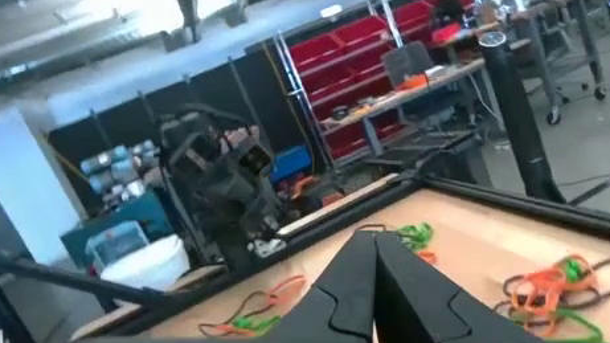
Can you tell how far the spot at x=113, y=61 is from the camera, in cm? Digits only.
425.2
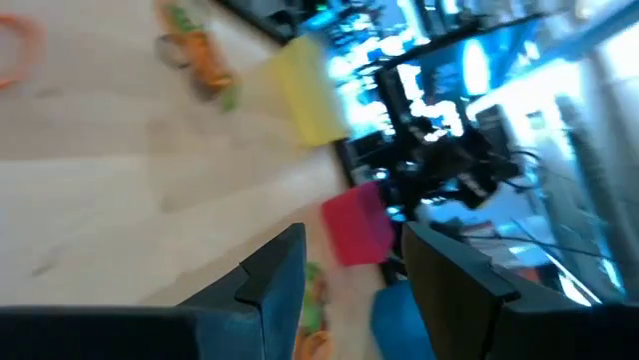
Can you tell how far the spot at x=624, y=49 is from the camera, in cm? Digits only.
272.7
